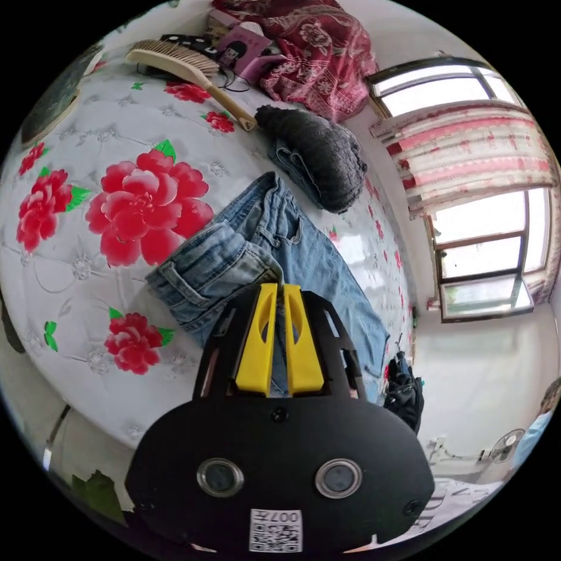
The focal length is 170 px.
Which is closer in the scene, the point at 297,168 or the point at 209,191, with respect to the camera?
the point at 209,191

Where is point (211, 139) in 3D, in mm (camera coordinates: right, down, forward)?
(-131, -266, 236)

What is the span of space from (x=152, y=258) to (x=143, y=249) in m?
0.02

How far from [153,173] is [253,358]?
274mm

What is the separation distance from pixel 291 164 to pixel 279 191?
0.349 feet

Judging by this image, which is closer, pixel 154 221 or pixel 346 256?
pixel 154 221

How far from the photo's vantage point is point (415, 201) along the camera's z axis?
1029mm

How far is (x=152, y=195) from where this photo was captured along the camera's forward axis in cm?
17.2

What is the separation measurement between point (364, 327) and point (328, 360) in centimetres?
57.4

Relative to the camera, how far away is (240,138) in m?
0.28

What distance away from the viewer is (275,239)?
290mm

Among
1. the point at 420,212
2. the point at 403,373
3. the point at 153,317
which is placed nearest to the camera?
the point at 153,317

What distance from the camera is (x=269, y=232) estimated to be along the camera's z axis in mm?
280

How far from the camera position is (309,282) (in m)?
0.35

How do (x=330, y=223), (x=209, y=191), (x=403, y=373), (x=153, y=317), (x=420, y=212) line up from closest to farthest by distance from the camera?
(x=153, y=317) → (x=209, y=191) → (x=330, y=223) → (x=403, y=373) → (x=420, y=212)

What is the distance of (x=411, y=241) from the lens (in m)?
1.31

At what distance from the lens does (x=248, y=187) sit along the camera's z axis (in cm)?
28.4

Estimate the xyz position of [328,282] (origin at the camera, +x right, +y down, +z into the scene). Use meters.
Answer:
(0.116, 0.004, 0.397)

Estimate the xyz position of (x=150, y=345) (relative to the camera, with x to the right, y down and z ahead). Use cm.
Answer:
(-15.7, 7.6, 15.7)

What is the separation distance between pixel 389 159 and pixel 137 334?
1.64 meters

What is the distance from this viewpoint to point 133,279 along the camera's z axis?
0.15 metres

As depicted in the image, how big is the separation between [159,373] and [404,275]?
1831mm
